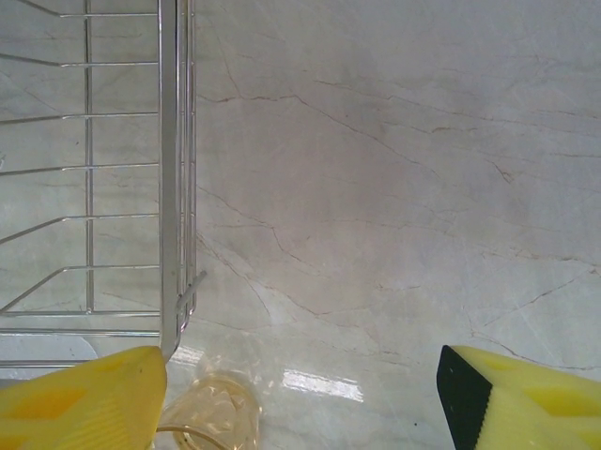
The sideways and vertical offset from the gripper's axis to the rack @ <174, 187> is 4.4 centimetres to the left and 2.8 centimetres up.
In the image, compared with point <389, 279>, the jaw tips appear lower.
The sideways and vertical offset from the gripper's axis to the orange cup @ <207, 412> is 4.7 centimetres to the left and 9.6 centimetres down.
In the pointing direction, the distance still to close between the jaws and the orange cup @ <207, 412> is 5.8 centimetres.
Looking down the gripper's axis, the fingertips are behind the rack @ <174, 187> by 5.3 centimetres.
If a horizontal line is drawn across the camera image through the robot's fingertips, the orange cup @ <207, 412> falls below it.
